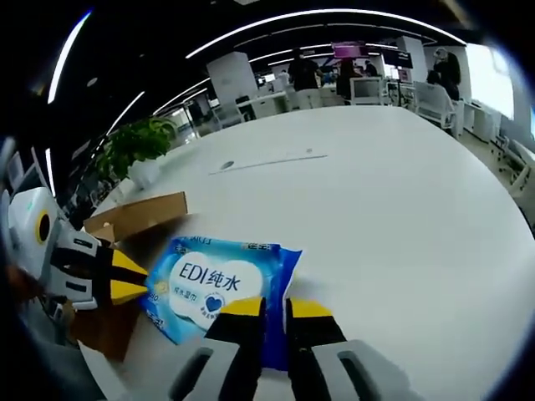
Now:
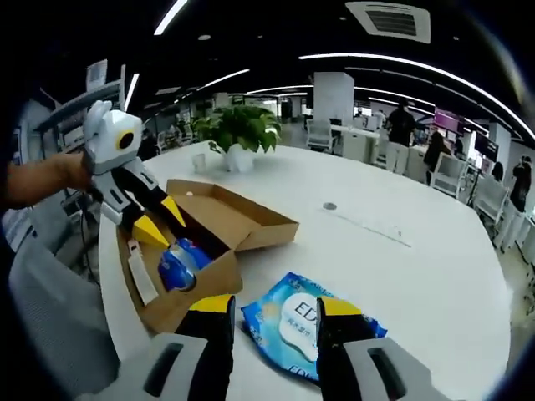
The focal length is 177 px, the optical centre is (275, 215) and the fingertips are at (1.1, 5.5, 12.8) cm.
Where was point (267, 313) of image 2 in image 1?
[160, 291]
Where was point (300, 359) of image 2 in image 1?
[196, 332]
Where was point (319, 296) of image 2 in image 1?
[203, 249]
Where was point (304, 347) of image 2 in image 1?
[194, 315]
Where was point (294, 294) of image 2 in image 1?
[179, 259]
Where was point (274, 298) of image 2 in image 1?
[160, 273]
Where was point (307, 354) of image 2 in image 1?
[197, 322]
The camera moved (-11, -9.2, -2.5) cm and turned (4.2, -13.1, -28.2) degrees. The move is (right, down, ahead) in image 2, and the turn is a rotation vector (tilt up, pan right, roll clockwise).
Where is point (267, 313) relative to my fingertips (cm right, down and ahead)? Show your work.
In image 1: (160, 291)
Lens distortion: too large to triangulate
Depth by eye ≈ 20.1 cm
Right of the camera ≈ -1.0 cm
Down from the camera ≈ 12.6 cm
From the fingertips = (right, down, depth) - fingertips = (-1.0, 12.6, 20.1) - (1.1, 5.5, 12.8) = (-2.1, 7.1, 7.3) cm
Would the fingertips close on that exact spot? no
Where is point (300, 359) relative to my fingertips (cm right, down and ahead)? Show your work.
In image 1: (196, 332)
Lens distortion: too large to triangulate
Depth by eye ≈ 15.0 cm
Right of the camera ≈ 2.8 cm
Down from the camera ≈ 16.4 cm
From the fingertips = (right, down, depth) - fingertips = (2.8, 16.4, 15.0) - (1.1, 5.5, 12.8) = (1.7, 10.9, 2.2) cm
Would the fingertips close on that exact spot? no
